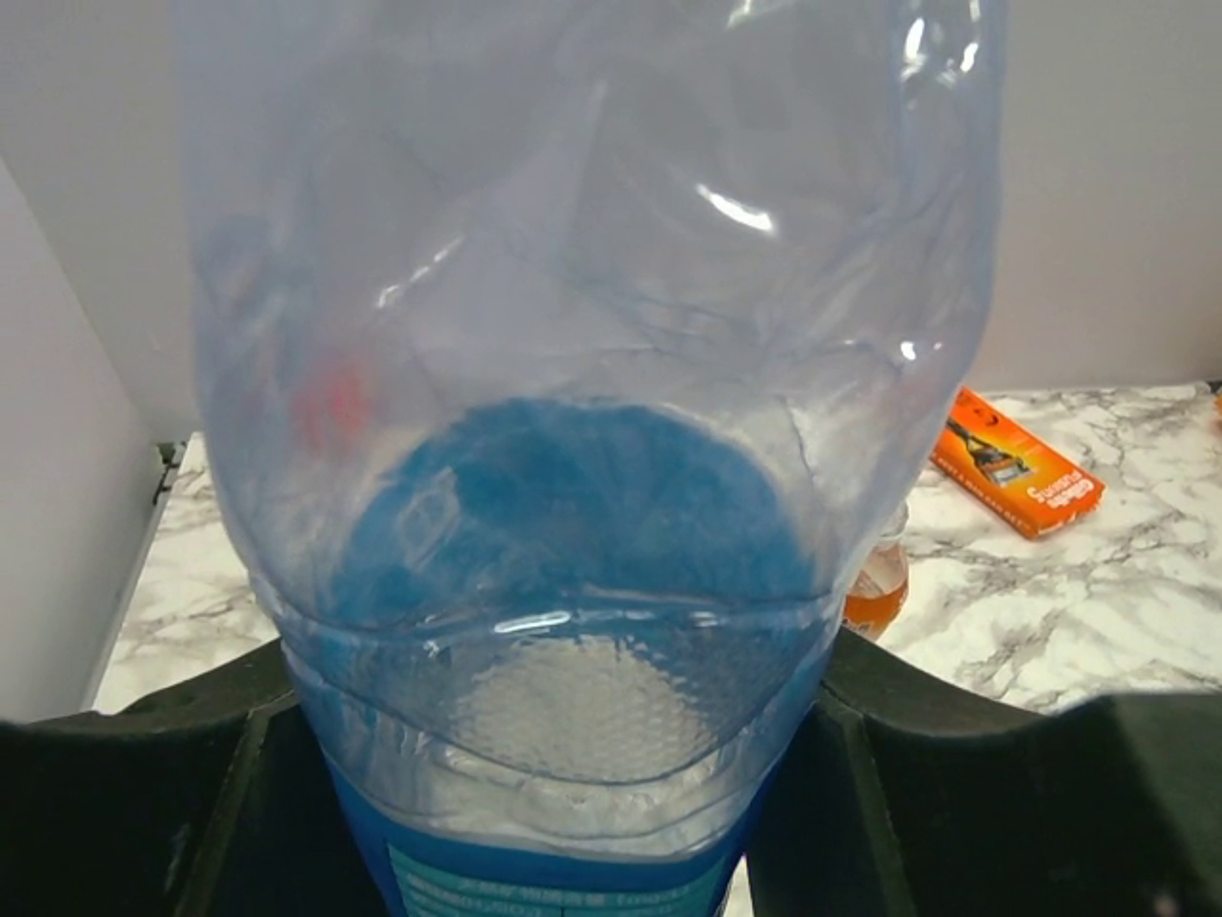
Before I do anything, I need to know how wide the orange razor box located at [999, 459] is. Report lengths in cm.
Approx. 14.2 cm
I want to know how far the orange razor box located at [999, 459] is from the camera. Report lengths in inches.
Approx. 28.3 in
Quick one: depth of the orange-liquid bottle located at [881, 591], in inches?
Approx. 15.8 in
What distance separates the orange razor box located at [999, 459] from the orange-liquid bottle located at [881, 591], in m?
Approx. 0.396 m
